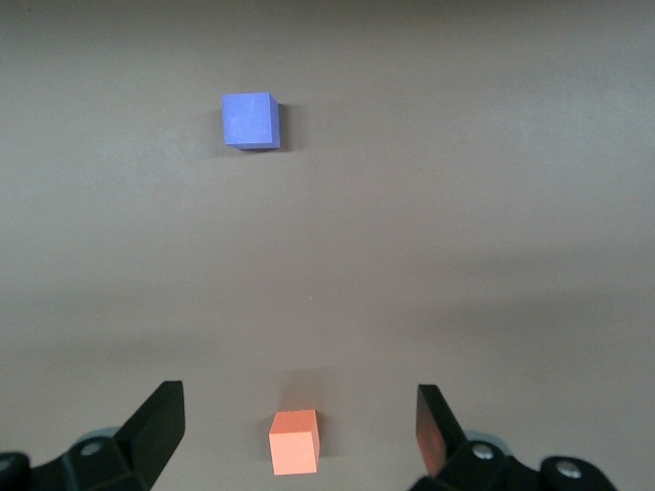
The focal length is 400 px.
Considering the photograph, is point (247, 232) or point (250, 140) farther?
point (247, 232)

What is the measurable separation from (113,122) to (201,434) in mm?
481

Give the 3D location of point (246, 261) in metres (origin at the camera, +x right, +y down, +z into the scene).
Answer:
(-0.121, 0.020, 0.569)

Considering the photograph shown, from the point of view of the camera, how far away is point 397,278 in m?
0.564

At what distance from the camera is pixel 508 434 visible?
591 millimetres

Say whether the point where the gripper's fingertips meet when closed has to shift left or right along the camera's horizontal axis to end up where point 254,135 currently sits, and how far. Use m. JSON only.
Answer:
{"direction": "left", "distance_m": 0.082}

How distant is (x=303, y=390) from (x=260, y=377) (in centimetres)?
6.7

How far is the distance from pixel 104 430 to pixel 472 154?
688mm

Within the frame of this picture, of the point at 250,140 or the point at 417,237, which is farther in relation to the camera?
the point at 417,237

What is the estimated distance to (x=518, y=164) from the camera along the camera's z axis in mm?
536

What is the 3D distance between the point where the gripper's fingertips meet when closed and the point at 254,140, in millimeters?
384

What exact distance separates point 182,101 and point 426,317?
17.98 inches

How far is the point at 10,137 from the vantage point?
0.557m

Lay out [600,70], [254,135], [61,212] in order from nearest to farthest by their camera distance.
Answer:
[254,135]
[600,70]
[61,212]

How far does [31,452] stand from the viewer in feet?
2.051

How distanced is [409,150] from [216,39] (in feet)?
0.988

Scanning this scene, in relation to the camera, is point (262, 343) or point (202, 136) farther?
point (262, 343)

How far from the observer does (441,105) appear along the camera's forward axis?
0.530m

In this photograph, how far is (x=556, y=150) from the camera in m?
0.532

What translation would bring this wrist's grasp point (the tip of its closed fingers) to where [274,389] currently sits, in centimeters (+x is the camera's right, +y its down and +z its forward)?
(-7.2, 15.4, 43.1)

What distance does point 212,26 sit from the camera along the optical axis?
0.527m

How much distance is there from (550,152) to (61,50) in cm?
68.1

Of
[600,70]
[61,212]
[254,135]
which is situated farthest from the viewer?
[61,212]

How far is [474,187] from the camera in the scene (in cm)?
54.3

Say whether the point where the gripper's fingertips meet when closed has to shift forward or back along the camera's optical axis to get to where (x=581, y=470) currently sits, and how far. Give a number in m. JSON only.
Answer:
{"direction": "back", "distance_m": 0.070}

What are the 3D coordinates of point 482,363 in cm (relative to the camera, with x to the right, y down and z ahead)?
(22.3, 17.1, 57.7)

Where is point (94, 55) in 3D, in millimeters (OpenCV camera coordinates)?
(-323, -263, 538)
